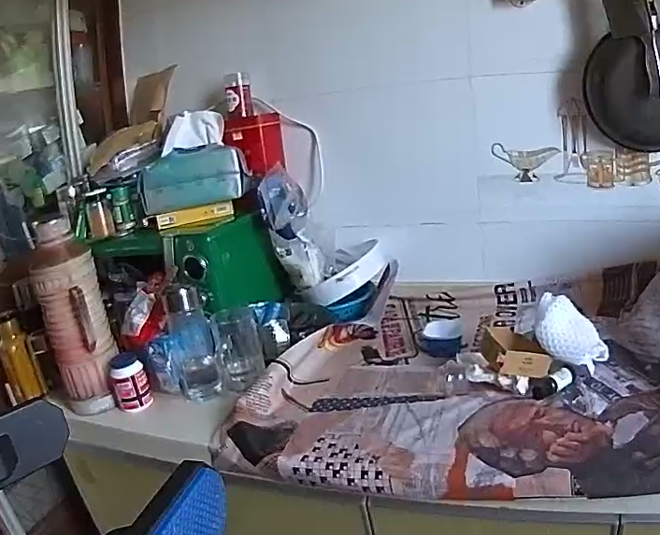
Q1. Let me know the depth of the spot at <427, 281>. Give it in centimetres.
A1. 120.2 cm

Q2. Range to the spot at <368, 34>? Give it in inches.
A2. 43.3 in

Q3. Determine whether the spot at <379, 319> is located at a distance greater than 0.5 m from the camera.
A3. yep

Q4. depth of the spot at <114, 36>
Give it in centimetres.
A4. 135.8 cm

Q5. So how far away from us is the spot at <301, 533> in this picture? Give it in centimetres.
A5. 81.0 cm

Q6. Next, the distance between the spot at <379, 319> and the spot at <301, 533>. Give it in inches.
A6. 16.6 in

